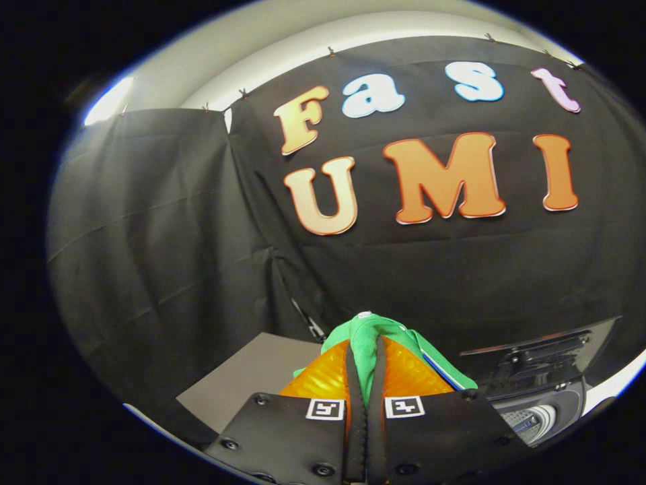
- camera range gap the point at <266, 197> over the point at <393, 176> (cm): 34.3
- distance between the point at <393, 176> and the point at <509, 179> (cm): 40.9
- the point at <458, 122> depth value (cm): 54.3
- the point at <325, 246> observed depth (cm): 96.4
- estimated 3D distance, the point at <517, 201> to the point at <266, 197> (cm): 106.7
- depth of the point at <517, 201> (cm): 49.5
- camera range to the point at <537, 273> (cm): 48.9
- depth at the point at <509, 179> (cm): 49.5
